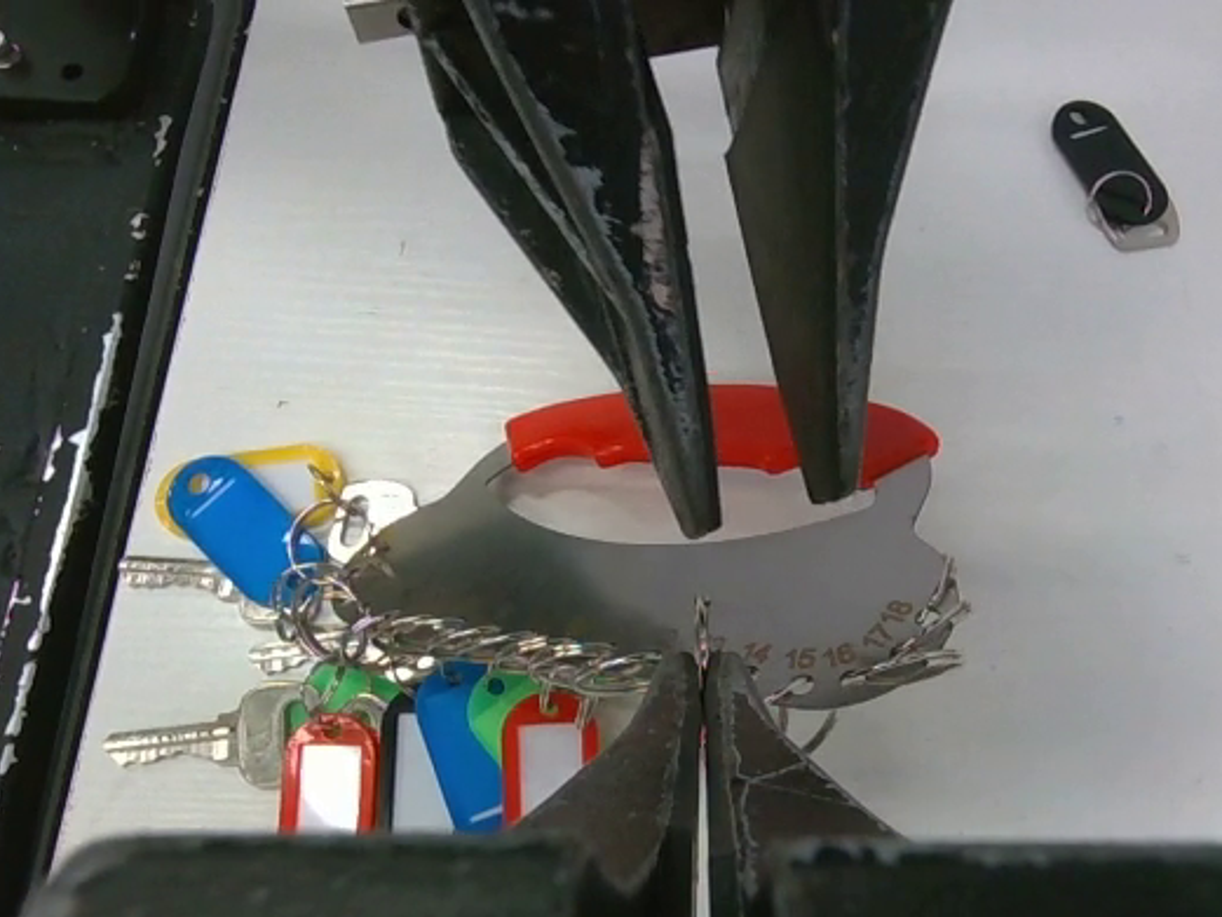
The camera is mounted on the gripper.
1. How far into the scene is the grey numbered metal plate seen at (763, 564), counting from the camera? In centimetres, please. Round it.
Around 23 cm.
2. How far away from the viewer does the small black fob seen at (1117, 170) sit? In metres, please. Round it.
0.28 m.
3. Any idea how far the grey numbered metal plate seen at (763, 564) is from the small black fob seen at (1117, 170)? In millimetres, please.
Straight line: 171 mm.
